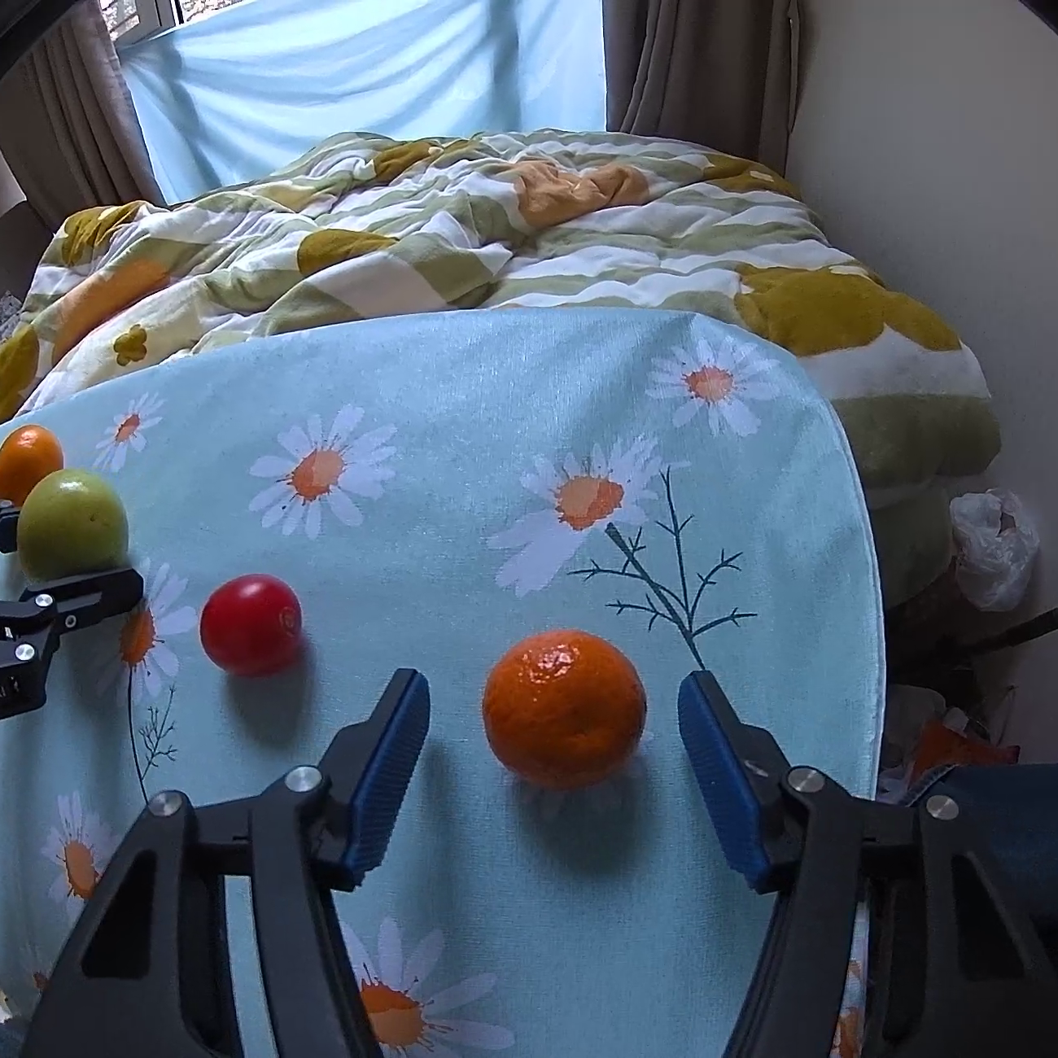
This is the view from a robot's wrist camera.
Q1. Give the depth of the small mandarin relative to the camera.
[a] 5 cm [b] 21 cm [c] 2 cm [d] 10 cm
A1. d

Q2. How wide must the gripper open to fit around the small mandarin? No need to be exact.
A2. 4 cm

Q3. Of the two, the tomato and the flowered quilt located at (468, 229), which is closest to the camera?
[a] the tomato [b] the flowered quilt
A3. a

